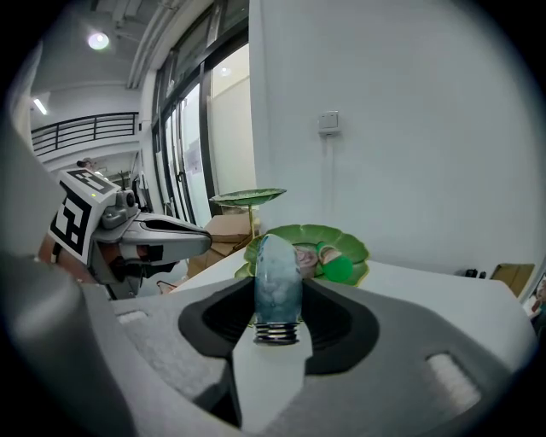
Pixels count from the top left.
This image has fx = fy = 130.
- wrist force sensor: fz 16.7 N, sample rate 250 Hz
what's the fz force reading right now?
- the fz force reads 16.7 N.
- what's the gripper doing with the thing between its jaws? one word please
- grasping
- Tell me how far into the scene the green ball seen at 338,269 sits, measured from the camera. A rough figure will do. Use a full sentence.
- The green ball seen at 338,269 has a depth from the camera of 6 in.
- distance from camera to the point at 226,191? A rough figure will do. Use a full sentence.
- Along the camera's viewing axis, the point at 226,191 is 53 in out.
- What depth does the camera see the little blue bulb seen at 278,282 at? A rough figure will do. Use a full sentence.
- Relative to the camera, the little blue bulb seen at 278,282 sits at a depth of 4 in.
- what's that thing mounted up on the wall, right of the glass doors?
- it's a small white switch or outlet box.
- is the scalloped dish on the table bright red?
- no, the scalloped dish is green.
